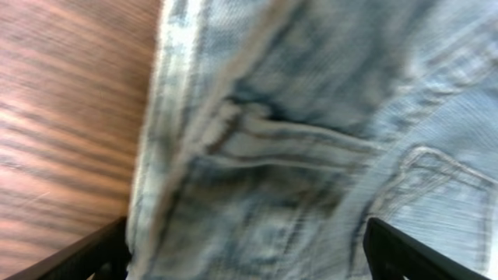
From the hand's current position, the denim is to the right.
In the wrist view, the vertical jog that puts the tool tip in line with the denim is 3 cm up.
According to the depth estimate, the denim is 10 cm from the camera.
